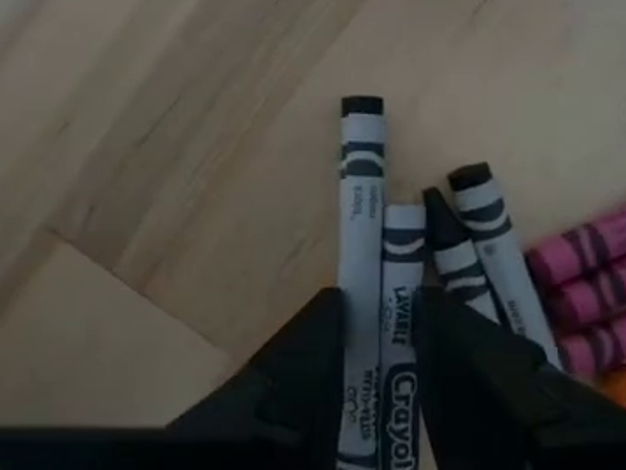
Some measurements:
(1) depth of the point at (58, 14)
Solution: It's roughly 108 millimeters from the lens.
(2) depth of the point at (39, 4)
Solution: It's roughly 108 millimeters from the lens.
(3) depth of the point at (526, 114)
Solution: It's roughly 111 millimeters from the lens.
